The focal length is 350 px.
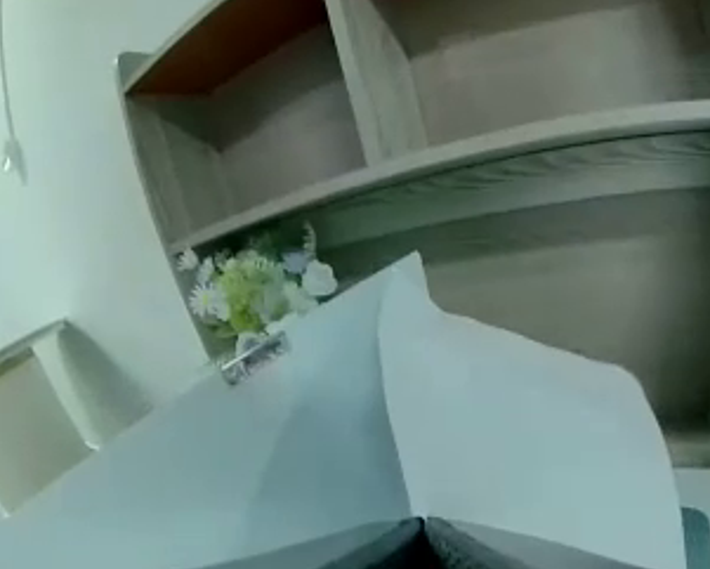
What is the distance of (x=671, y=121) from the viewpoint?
167 millimetres

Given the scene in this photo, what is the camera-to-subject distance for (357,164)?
1.399 feet

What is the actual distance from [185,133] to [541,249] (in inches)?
19.05

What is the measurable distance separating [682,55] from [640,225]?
0.568ft

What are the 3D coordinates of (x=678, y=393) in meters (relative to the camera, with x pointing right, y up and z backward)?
(0.373, -0.115, -0.294)

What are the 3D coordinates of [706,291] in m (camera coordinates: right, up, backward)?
(0.356, 0.008, -0.260)

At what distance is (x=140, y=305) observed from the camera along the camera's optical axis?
2.642 ft

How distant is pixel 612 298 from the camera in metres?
0.318

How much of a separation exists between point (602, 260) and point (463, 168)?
0.174m

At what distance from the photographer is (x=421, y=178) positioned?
37.3cm

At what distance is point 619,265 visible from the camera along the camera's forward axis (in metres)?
0.306

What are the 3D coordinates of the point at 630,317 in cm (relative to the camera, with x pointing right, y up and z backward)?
(29.4, -2.6, -31.1)

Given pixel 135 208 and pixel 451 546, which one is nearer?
pixel 451 546

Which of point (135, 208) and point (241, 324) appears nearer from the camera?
point (241, 324)

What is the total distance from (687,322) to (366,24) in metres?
0.432

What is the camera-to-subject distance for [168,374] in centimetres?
84.9

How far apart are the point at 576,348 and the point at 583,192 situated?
17.6 cm

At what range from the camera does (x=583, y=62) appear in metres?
0.275

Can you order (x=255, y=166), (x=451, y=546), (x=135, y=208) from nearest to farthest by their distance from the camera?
(x=451, y=546), (x=255, y=166), (x=135, y=208)

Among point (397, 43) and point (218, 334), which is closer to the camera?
point (397, 43)

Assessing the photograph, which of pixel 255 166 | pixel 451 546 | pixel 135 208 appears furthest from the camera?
pixel 135 208

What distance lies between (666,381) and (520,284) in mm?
213

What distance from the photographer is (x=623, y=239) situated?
298 mm
